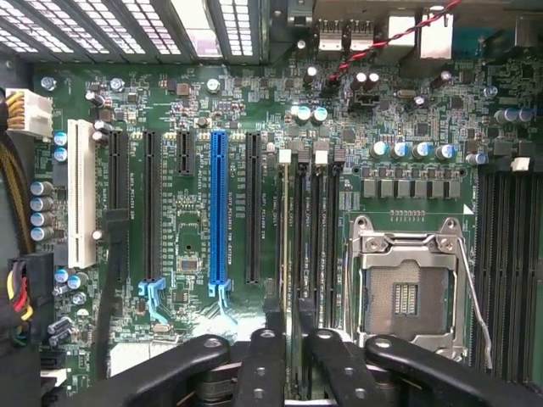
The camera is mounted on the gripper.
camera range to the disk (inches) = no disk visible
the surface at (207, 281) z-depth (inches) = 8.2
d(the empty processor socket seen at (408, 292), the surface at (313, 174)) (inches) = 3.7
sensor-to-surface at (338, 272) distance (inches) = 8.2
